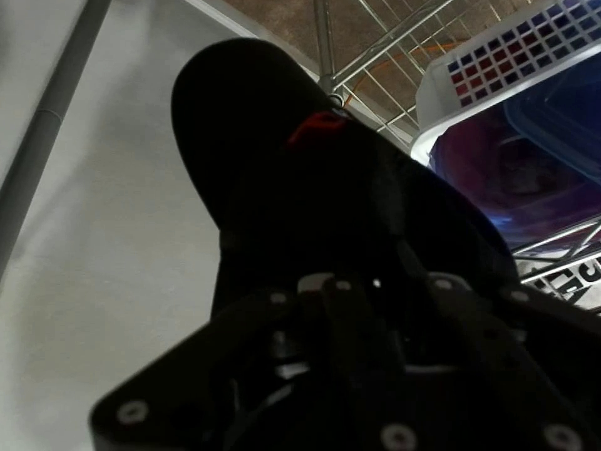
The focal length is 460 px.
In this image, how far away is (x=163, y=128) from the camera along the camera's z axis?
2.616ft

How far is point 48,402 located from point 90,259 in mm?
183

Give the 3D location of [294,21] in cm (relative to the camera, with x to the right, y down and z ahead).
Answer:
(-1.5, -48.7, 109.8)

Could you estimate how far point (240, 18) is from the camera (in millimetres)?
1074

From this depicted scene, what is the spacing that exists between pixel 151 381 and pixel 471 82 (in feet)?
1.437

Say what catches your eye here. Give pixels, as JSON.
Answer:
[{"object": "black cap", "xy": [273, 169]}]

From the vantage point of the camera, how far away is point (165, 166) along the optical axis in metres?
0.757

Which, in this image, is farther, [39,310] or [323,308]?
[39,310]

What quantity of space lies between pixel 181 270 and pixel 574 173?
20.13 inches

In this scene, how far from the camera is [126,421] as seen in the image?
3.14 inches

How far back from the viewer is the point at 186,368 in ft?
0.307

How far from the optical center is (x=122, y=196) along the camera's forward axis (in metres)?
0.678

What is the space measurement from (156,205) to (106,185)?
0.078 m

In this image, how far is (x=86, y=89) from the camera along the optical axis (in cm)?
73.2

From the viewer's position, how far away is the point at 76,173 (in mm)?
649

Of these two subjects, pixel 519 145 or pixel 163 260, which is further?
pixel 163 260

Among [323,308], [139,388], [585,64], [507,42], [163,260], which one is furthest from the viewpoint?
[163,260]

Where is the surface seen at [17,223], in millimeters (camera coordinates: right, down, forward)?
(-262, -1, 419)
